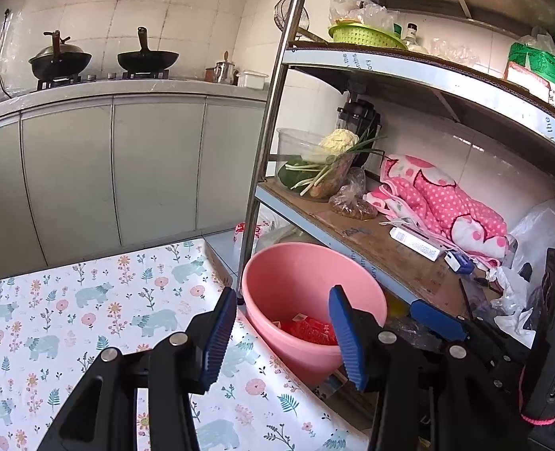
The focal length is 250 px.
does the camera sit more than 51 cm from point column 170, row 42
yes
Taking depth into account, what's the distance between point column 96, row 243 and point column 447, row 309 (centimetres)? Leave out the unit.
123.9
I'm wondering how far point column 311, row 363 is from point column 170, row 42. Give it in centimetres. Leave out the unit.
166.3
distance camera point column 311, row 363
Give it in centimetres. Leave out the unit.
29.0
